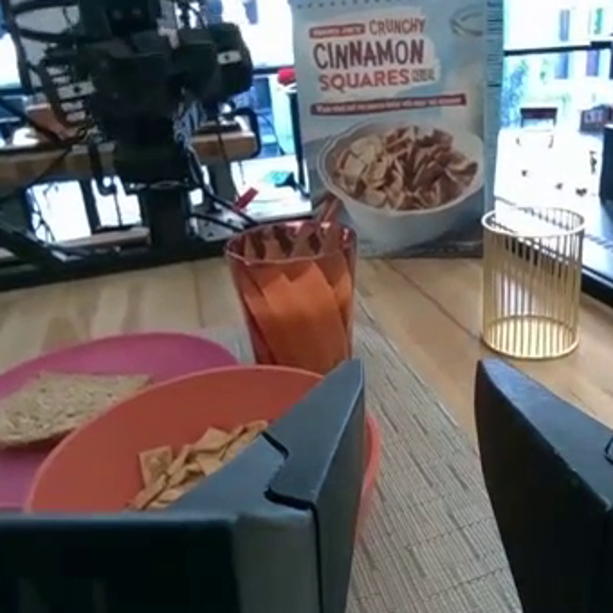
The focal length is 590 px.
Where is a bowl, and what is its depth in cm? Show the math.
Position in the image: (393, 229)
Opposite edges: (328, 191), (483, 179)
Size in pixels = √((483 - 328)² + (191 - 179)²) = 155 px
Physical size ≈ 18.3 cm
Depth = focal length × physical size / size in pixels = 590 × 18.3 / 155 = 69.7 cm
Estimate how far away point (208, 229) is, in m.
0.755
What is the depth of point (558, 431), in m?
0.077
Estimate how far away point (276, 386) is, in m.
0.324
